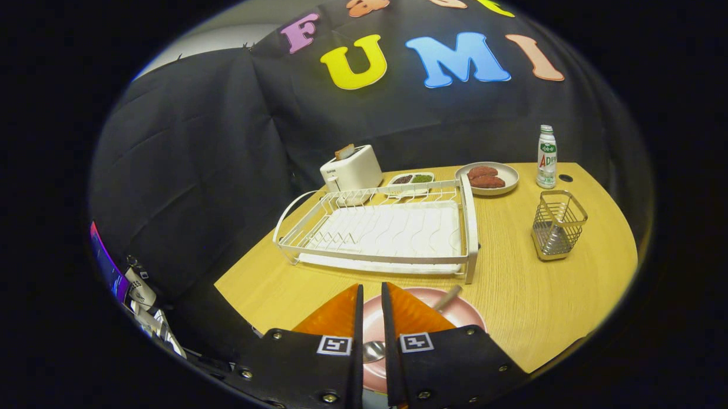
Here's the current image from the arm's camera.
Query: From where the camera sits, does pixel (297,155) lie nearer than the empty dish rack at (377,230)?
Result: Nope
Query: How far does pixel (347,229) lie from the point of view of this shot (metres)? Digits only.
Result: 0.491
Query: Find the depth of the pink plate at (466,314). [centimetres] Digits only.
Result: 19.1
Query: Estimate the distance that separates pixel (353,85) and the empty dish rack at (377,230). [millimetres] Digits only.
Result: 695
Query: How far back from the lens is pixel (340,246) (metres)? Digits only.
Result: 0.435
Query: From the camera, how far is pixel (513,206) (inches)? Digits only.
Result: 14.4
